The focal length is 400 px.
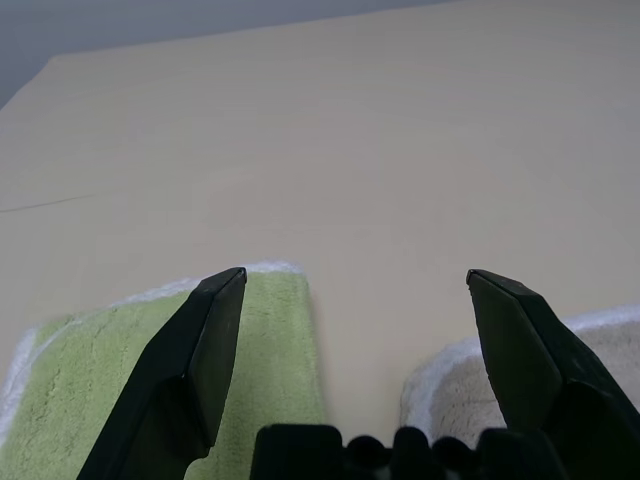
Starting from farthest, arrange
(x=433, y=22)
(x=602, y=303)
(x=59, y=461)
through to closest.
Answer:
(x=433, y=22) > (x=602, y=303) > (x=59, y=461)

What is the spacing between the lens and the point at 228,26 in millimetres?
799

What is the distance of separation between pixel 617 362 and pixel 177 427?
0.211 m

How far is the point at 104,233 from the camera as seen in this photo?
310 millimetres

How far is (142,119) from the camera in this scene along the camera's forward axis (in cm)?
48.8

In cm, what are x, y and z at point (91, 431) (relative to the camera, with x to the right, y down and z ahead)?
(-8.2, 6.8, 14.0)

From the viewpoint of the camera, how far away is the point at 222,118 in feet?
1.547

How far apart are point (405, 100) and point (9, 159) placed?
45.4 centimetres

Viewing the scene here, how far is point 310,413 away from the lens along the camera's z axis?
15.1 centimetres

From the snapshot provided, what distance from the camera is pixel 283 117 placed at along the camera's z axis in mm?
458

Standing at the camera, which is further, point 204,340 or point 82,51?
point 82,51

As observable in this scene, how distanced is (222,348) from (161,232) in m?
0.226

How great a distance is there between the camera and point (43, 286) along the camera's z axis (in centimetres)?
26.8

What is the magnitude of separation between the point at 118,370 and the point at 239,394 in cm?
5.0

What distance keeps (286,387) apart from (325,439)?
0.099 m

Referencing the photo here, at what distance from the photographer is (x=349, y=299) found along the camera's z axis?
0.240 metres

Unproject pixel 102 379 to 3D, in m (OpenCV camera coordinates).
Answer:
(-0.086, 0.054, 0.154)

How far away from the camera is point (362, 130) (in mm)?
418

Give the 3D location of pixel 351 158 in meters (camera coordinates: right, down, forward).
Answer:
(0.029, -0.080, 0.373)

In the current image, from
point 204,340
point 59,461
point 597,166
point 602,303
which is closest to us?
point 204,340

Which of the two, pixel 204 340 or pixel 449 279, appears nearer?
pixel 204 340

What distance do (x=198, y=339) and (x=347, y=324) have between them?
14.5cm
